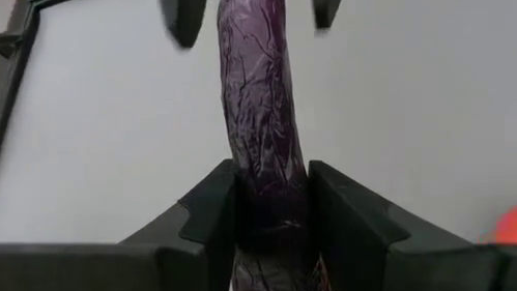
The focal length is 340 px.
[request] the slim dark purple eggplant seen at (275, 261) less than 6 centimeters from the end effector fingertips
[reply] Yes
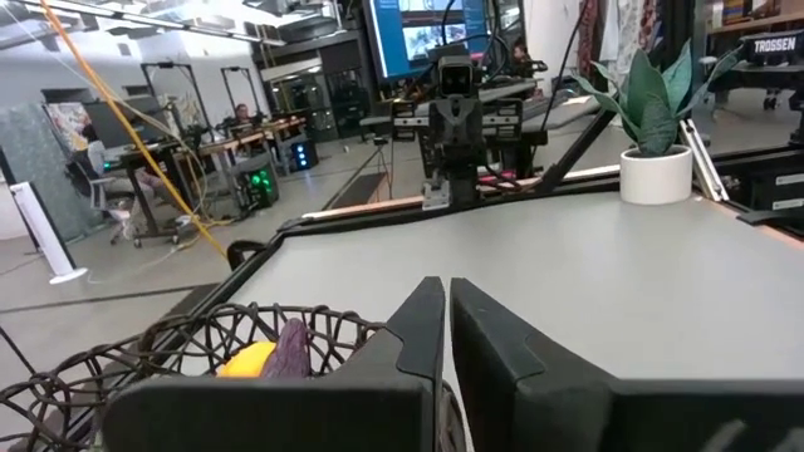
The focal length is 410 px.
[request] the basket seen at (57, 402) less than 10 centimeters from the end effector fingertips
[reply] No
